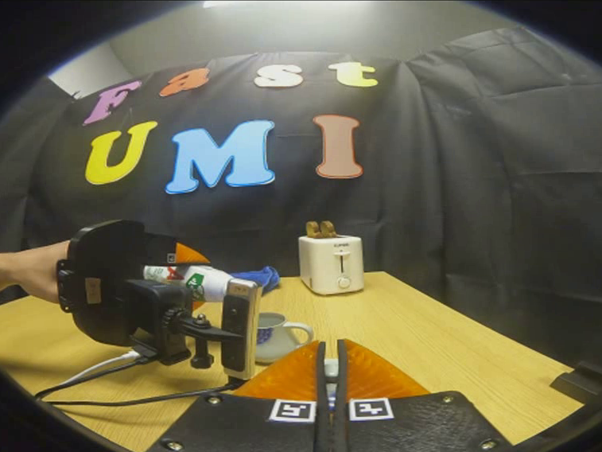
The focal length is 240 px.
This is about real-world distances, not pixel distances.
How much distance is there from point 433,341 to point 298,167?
67.9cm

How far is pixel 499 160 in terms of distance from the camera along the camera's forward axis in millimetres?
479

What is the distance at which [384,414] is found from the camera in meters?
0.047

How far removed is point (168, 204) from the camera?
0.747 meters

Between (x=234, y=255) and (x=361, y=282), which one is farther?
(x=234, y=255)

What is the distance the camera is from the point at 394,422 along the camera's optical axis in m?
0.042

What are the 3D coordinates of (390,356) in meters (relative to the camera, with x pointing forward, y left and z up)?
(0.265, -0.123, -0.196)

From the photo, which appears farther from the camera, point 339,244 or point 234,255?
point 234,255

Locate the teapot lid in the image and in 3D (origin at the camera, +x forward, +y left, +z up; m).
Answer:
(330, 370), at (0.091, -0.013, -0.074)

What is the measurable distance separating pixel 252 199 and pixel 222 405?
0.747m

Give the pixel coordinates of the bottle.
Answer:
(206, 281)

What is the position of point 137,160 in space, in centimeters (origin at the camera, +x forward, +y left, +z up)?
(66.3, 58.0, 29.9)

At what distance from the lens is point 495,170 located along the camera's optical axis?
0.494 meters

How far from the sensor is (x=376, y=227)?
0.802 meters

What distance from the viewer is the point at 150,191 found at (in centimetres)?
70.9

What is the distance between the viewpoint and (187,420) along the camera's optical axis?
0.041 metres

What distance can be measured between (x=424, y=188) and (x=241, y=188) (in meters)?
0.593

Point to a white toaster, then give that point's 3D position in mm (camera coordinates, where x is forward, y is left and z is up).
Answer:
(331,263), at (564, -71, -98)

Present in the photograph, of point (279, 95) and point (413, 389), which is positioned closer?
point (413, 389)

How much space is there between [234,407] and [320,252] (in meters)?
0.516
